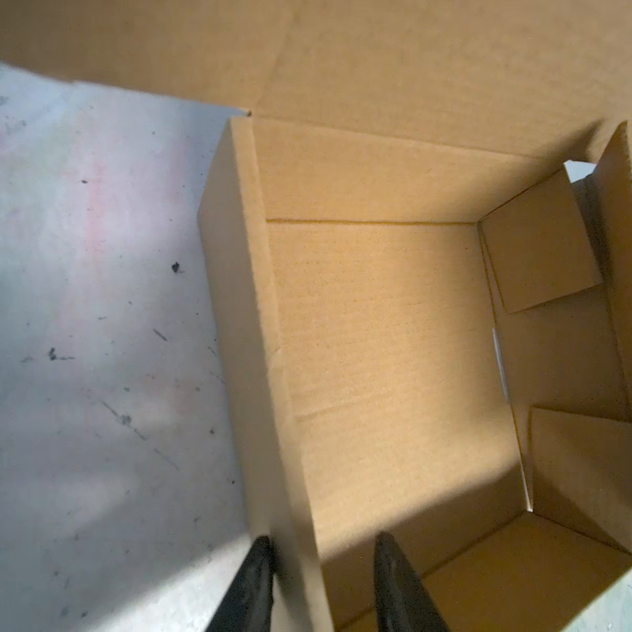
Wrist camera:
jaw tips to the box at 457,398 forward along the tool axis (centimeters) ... 8.4
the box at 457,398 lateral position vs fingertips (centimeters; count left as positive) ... -6.7
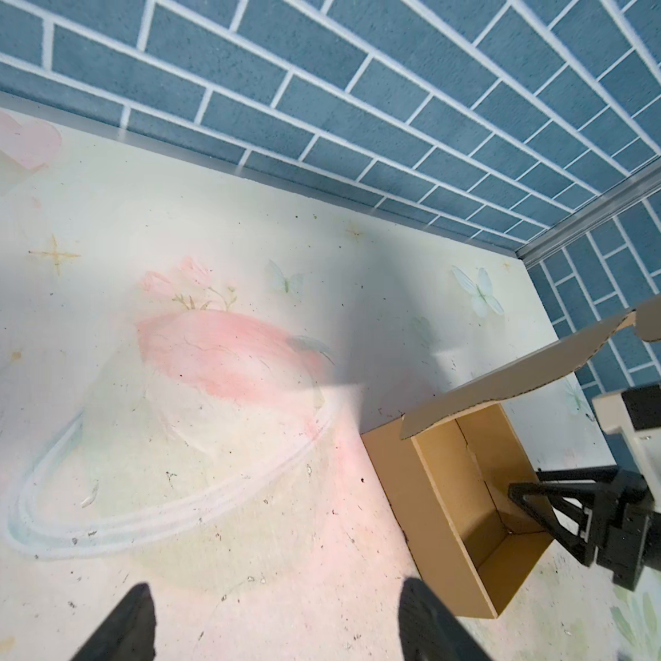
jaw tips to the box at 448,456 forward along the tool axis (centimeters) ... 25.6
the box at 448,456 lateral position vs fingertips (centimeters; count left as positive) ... -17.8
